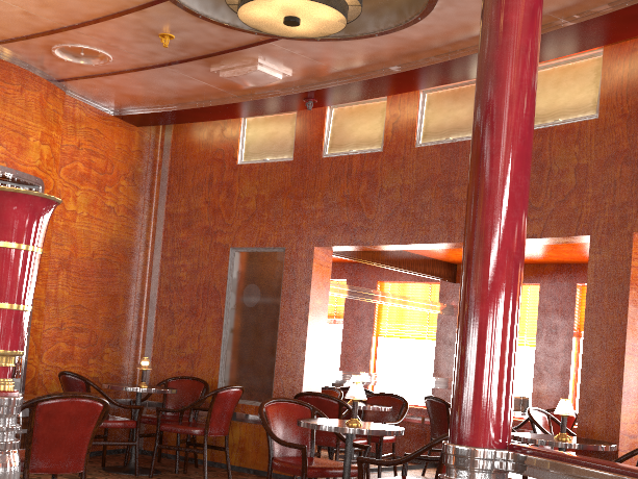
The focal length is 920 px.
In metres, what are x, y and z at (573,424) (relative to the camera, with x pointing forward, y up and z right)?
(8.68, -1.75, 2.41)

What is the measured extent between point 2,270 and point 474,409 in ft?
5.88

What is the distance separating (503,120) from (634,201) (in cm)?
318

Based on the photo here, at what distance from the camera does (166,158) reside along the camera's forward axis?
923 centimetres

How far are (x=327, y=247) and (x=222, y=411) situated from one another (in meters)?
1.72

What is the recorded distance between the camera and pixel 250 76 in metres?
6.97

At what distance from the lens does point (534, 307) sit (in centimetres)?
969

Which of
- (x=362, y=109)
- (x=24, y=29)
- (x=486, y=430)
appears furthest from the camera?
(x=362, y=109)

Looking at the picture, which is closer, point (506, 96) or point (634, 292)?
point (506, 96)

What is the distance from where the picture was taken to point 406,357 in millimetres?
9512

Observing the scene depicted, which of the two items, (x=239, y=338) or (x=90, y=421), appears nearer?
(x=90, y=421)

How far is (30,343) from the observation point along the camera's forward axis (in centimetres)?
747

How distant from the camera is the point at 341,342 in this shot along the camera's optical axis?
28.3ft

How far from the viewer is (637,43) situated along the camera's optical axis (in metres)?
6.14

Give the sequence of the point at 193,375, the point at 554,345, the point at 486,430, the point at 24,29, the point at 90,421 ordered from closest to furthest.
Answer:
1. the point at 486,430
2. the point at 90,421
3. the point at 24,29
4. the point at 193,375
5. the point at 554,345

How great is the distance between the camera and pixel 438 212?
286 inches

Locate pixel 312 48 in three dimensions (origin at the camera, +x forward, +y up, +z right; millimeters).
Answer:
(6471, 1307, -45)

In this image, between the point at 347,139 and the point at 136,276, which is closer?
the point at 347,139

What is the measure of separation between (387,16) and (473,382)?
3.51 metres

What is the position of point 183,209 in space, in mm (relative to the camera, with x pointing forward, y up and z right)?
(9040, 288, -1324)

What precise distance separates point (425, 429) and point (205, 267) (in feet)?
9.88

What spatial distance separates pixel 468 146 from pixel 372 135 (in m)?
1.04

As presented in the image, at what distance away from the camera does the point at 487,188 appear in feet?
10.1
